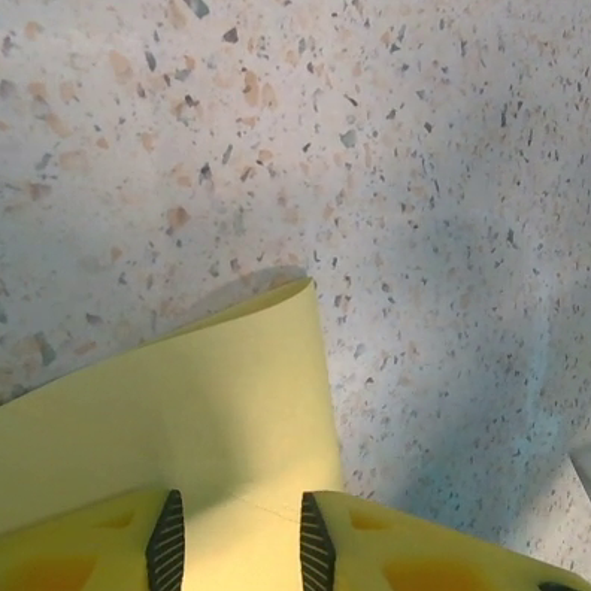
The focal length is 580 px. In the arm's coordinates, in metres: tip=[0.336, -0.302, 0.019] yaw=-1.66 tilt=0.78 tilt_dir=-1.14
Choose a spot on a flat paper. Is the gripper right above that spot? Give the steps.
Flat paper: pixel (173, 409)
Going straight down, the gripper lands at: (208, 499)
Error right in the image ≈ -0.008 m
Error up in the image ≈ 0.017 m
Image right, in the arm's axes = (cos(yaw), sin(yaw)) = (cos(-1.66), sin(-1.66)) = (-0.089, -0.996)
Image up, in the arm's axes = (-sin(yaw), cos(yaw)) = (0.996, -0.089)
Move = error right × image right + error up × image up = -0.008 × (-0.089, -0.996) + 0.017 × (0.996, -0.089) = (0.018, 0.006) m
New position = tip + move = (0.336, -0.302) + (0.018, 0.006) = (0.354, -0.296) m
Distance to move = √(0.018² + 0.006²) = 0.019 m
Lined up (within 0.02 m)? 0.019 < 0.02, so yes
